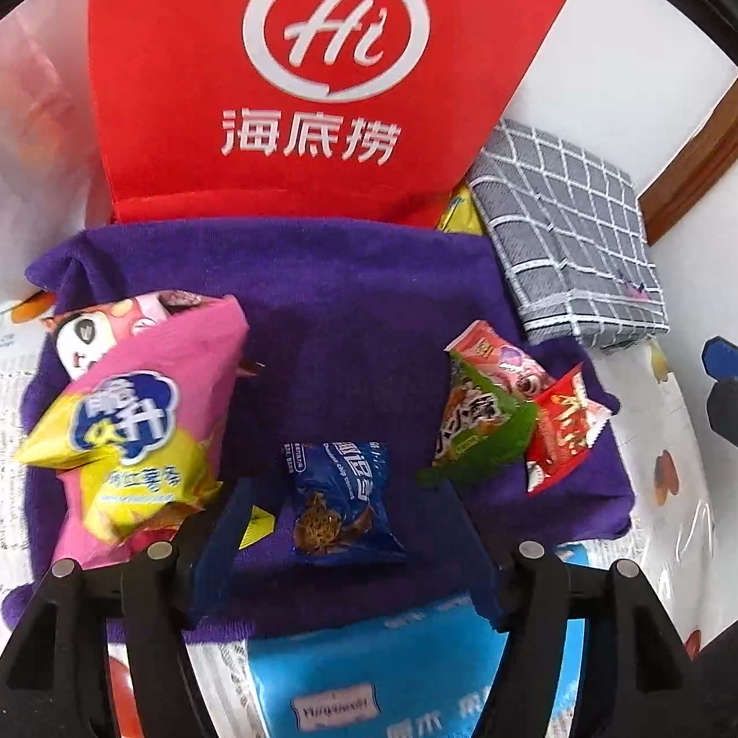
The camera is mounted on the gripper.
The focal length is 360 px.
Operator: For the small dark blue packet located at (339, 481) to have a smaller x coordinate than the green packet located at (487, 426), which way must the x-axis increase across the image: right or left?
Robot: Right
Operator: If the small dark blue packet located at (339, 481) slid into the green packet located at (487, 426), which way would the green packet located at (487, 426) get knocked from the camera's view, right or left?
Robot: Right
